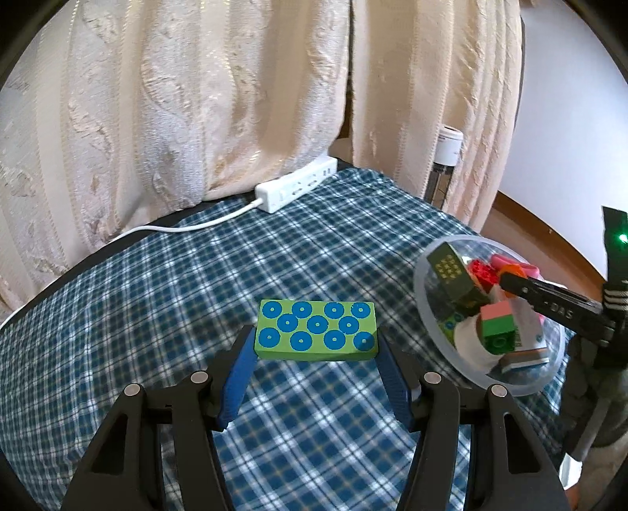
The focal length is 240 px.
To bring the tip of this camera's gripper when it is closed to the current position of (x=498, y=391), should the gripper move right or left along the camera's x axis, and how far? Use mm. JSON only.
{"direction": "right", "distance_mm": 64}

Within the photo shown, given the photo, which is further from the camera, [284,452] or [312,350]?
[284,452]

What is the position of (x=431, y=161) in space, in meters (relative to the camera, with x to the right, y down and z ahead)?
(0.283, -0.254, 0.497)

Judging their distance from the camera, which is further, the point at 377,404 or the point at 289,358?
the point at 377,404

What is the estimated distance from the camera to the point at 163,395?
6.4 cm

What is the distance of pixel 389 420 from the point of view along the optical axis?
16.5cm

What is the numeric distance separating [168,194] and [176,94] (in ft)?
0.556

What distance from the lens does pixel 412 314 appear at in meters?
0.240

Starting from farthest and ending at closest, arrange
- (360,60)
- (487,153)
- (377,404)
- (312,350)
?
(487,153)
(360,60)
(377,404)
(312,350)

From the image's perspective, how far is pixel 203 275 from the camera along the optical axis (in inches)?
11.15

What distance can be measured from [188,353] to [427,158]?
593mm

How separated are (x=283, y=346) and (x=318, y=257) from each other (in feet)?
0.664

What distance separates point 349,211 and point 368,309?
287 millimetres

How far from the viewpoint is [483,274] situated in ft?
0.821

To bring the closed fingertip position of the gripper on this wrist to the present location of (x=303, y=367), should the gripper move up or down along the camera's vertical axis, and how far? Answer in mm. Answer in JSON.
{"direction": "down", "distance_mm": 55}

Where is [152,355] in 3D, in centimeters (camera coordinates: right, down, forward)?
(-17.2, 9.5, 20.1)

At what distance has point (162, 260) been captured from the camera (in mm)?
304

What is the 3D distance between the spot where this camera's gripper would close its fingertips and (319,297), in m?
0.129

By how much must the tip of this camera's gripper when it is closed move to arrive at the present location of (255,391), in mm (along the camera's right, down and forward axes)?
(-51, 73, 54)

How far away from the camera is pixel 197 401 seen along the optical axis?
6.1 centimetres

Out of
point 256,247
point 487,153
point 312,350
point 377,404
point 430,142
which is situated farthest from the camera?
point 487,153

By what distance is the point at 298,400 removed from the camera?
0.181 metres

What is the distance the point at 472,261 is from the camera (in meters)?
0.270

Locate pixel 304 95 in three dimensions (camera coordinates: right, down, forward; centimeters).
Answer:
(-1.5, -24.7, 28.7)

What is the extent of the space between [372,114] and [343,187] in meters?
0.231

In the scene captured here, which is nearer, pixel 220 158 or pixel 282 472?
pixel 282 472

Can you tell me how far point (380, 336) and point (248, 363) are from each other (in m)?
0.062
